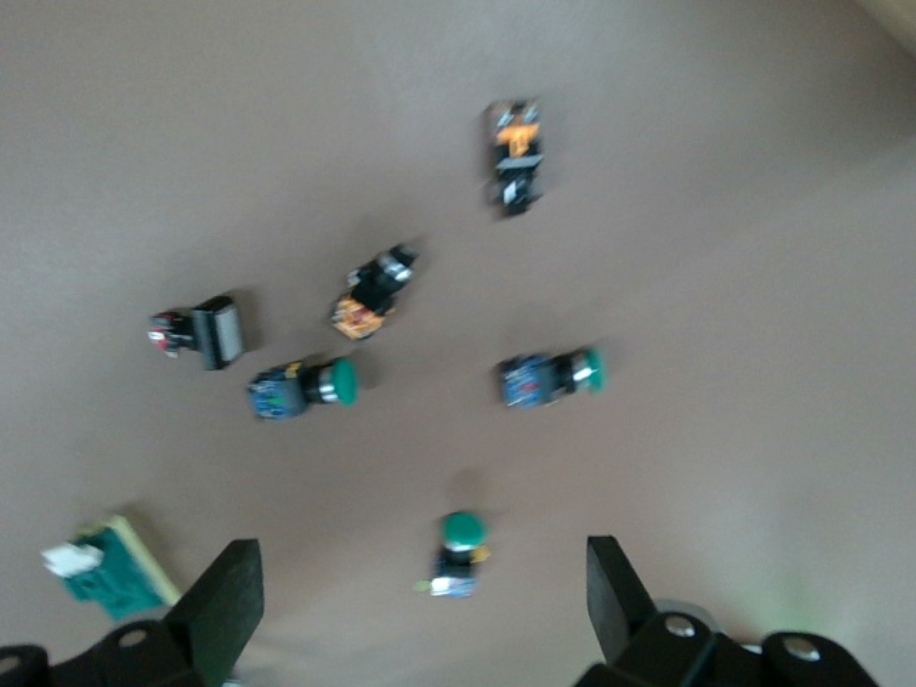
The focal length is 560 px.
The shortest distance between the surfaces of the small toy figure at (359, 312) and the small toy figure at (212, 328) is 7.4 cm.
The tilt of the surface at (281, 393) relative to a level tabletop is 8°.
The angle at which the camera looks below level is 68°.
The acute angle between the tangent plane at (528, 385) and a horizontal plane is 9°.
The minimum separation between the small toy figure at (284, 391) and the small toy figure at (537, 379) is 11.3 cm.
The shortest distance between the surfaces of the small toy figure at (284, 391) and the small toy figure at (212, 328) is 2.2 cm.
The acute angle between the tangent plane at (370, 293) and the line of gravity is 81°.
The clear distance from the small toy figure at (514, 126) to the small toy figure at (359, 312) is 6.9 cm.
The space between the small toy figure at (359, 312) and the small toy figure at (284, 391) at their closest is 2.2 cm.
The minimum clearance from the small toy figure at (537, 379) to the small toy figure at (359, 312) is 9.7 cm.
